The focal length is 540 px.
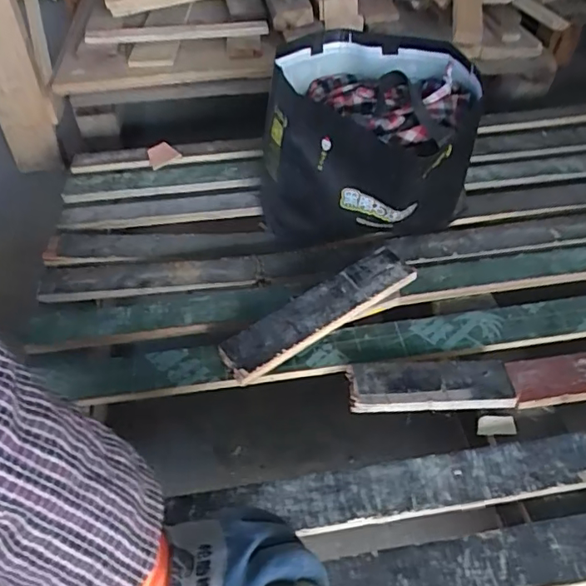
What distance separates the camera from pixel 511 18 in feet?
3.175

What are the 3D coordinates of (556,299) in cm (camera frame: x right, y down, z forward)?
(32.2, 0.8, 66.3)

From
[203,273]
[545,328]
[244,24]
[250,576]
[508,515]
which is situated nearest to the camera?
[250,576]

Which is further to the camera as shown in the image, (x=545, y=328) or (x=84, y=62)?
(x=84, y=62)

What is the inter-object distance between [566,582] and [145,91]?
0.993 meters

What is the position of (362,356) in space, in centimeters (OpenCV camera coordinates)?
(8.0, 7.3, 62.4)

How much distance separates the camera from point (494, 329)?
25.10 inches

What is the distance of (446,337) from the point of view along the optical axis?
0.635 meters

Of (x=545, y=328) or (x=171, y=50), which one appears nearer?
(x=545, y=328)

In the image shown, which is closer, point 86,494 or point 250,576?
point 86,494

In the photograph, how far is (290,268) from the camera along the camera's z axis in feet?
2.393

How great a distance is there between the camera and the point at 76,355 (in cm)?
65.4

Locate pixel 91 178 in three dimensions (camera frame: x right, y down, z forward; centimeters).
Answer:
(-33.3, -18.9, 89.7)

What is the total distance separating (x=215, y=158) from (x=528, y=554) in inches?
28.47

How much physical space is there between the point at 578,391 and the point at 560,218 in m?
0.280

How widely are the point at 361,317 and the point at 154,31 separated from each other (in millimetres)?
717

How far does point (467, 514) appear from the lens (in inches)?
19.84

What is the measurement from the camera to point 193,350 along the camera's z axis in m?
0.644

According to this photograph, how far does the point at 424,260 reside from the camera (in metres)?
0.722

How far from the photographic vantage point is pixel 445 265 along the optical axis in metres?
0.711

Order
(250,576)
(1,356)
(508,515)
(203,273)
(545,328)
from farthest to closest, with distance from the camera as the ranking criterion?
(203,273) → (545,328) → (508,515) → (250,576) → (1,356)

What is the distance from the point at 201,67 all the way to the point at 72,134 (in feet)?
1.110

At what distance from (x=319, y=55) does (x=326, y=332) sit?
1.236 ft
